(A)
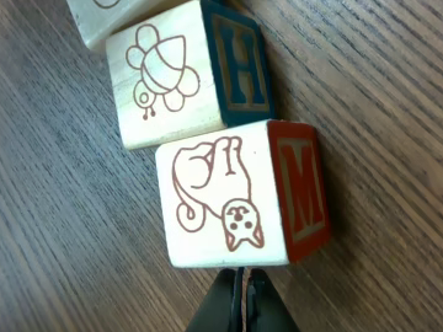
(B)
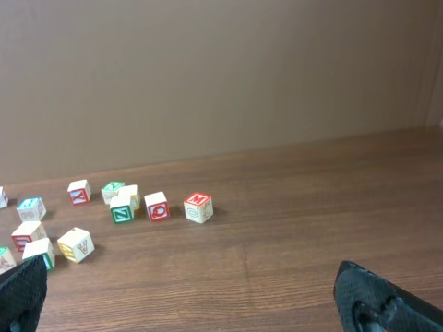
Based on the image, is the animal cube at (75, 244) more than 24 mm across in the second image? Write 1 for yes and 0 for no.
1
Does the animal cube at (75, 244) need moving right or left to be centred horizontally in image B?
right
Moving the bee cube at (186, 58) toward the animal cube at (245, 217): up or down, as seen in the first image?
down
